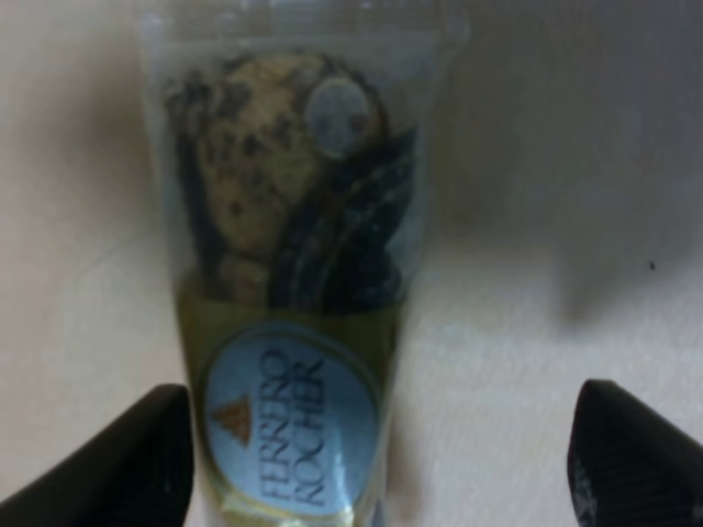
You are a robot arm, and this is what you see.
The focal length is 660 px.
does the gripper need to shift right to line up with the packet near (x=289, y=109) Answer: nope
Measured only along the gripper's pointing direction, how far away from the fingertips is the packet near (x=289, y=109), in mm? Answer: approximately 9 millimeters
